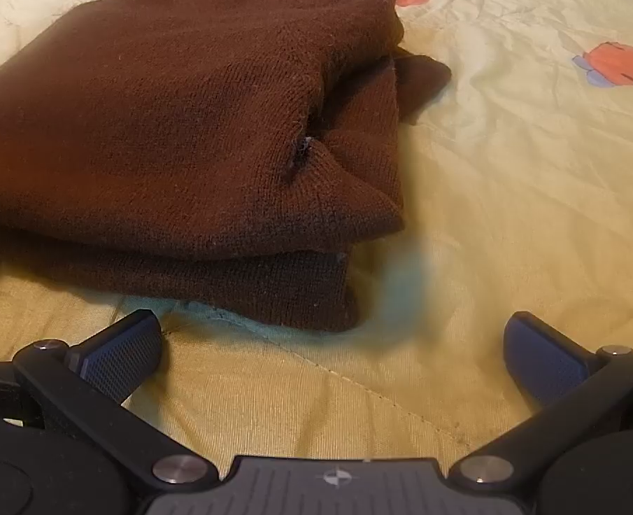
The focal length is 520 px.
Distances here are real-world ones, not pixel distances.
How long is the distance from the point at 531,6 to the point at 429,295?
31.8cm

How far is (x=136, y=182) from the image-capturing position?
0.501 feet

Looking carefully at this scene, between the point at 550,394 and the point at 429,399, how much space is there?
0.121 feet

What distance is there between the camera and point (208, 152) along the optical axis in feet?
0.501

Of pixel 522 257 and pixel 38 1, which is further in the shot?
pixel 38 1

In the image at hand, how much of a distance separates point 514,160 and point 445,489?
178 millimetres

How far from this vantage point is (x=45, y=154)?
16.6 centimetres

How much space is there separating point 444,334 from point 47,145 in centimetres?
15.0

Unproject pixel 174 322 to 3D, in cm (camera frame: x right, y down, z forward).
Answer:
(-4.2, 2.0, 15.2)

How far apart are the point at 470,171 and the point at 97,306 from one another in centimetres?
14.9

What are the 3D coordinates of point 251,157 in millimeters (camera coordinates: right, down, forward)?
(-18, -27, 140)

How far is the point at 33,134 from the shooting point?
0.173 m

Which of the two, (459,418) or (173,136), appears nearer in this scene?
(459,418)

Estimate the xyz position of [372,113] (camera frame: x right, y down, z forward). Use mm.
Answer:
(19, -49, 174)

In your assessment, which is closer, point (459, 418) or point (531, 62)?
point (459, 418)

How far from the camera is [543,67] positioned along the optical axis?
0.890ft

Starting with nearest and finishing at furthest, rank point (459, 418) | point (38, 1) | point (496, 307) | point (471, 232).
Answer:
1. point (459, 418)
2. point (496, 307)
3. point (471, 232)
4. point (38, 1)

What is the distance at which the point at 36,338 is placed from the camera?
5.80 inches

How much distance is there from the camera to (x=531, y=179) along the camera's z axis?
19.8 cm

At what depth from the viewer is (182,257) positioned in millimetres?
143

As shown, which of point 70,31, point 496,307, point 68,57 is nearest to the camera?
point 496,307

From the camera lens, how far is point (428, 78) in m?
0.245

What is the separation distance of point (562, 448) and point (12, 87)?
23.5 cm
